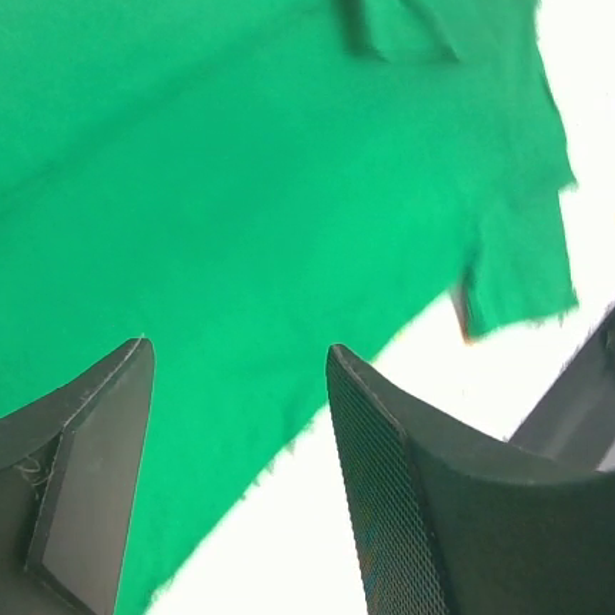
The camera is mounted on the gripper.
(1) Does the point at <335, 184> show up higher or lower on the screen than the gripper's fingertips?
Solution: Higher
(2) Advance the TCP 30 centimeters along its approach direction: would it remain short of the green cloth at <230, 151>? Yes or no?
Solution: No
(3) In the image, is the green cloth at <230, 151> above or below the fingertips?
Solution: Above
